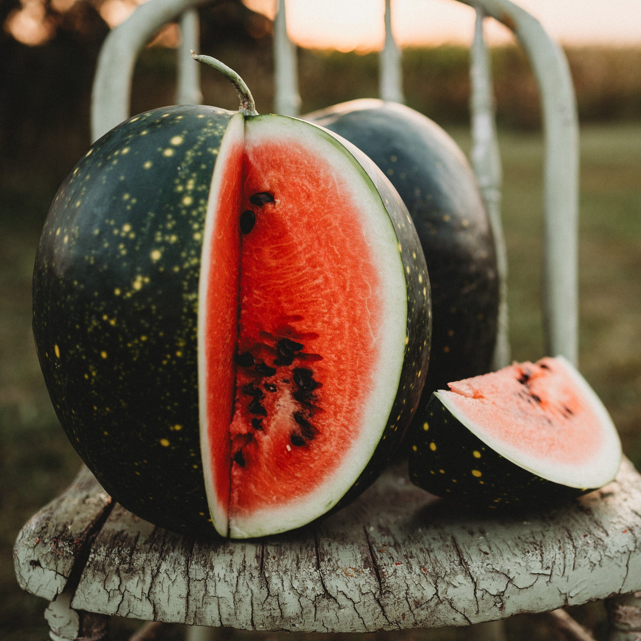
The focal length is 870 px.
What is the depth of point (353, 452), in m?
0.52
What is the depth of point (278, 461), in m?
0.54
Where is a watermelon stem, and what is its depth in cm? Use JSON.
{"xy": [234, 80], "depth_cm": 53.8}
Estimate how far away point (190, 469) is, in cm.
50.0
